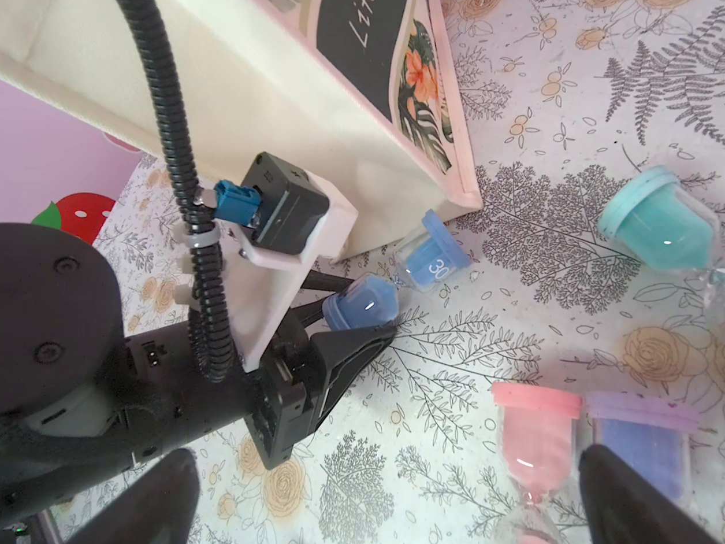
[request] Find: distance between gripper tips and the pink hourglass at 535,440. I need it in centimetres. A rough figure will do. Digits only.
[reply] 12
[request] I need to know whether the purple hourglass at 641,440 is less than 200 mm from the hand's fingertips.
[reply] Yes.
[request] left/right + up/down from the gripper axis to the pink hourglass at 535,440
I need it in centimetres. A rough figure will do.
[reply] right 7, down 7
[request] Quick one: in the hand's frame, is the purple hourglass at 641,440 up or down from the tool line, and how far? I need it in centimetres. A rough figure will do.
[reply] down 5
